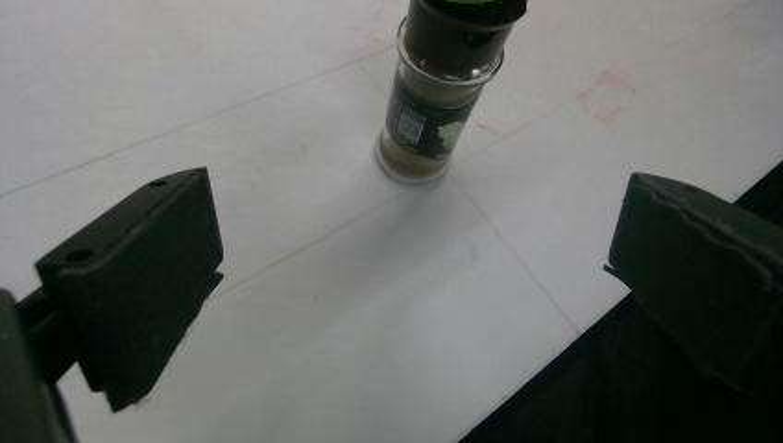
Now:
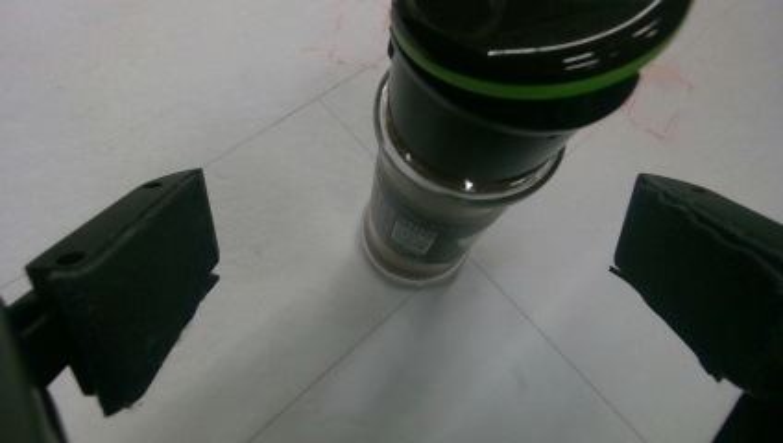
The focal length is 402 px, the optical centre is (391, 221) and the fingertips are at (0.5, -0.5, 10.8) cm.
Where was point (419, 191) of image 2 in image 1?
[418, 78]
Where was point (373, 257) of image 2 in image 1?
[383, 159]
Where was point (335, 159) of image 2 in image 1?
[364, 100]
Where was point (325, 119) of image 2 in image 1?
[360, 75]
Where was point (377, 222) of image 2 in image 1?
[390, 123]
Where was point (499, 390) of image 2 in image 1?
[457, 258]
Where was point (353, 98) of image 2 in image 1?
[382, 64]
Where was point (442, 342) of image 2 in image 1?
[423, 223]
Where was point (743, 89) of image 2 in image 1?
[674, 98]
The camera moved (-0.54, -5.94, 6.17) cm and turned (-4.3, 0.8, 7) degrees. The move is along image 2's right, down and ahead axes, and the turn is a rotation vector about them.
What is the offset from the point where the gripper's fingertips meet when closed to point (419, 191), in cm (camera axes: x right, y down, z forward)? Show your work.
In image 1: (418, 78)
Lens distortion: small
With the camera's turn undone = (418, 78) rotated by (4.3, -0.8, -7) degrees = (393, 41)
Parallax in y = 41 - 191 = -150 px
Pixels from centre = 41 - 221 = -180 px
Depth = (focal length × move down - pixels from centre × move ahead) / parallax = (402 × (-5.94) - (-180) × 6.17) / (-150) = (-2387.88 - (-1110.6)) / (-150) = -1277.28 / (-150) = 8.5 cm
Right of the camera = (x - centre x) × depth / focal length = (419 - 391) × 8.5 / 402 = 0.6 cm
Down from the camera = (y - centre y) × depth / focal length = (191 - 221) × 8.5 / 402 = -0.6 cm
From the fingertips = (right, down, depth) - fingertips = (0.6, -0.6, 8.5) - (0.5, -0.5, 10.8) = (0.1, -0.1, -2.3) cm
Is that point where the fingertips would close? yes
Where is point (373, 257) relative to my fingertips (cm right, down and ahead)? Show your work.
In image 1: (383, 159)
Lens distortion: small
With the camera's turn undone = (383, 159) rotated by (4.3, -0.8, -7) degrees = (368, 130)
Parallax in y = 130 - 257 = -127 px
Pixels from centre = 130 - 221 = -91 px
Depth = (focal length × move down - pixels from centre × move ahead) / parallax = (402 × (-5.94) - (-91) × 6.17) / (-127) = (-2387.88 - (-561.47)) / (-127) = -1826.41 / (-127) = 14.4 cm
Right of the camera = (x - centre x) × depth / focal length = (373 - 391) × 14.4 / 402 = -0.6 cm
Down from the camera = (y - centre y) × depth / focal length = (257 - 221) × 14.4 / 402 = 1.3 cm
From the fingertips = (right, down, depth) - fingertips = (-0.6, 1.3, 14.4) - (0.5, -0.5, 10.8) = (-1.1, 1.8, 3.6) cm
Is that point where the fingertips would close? no
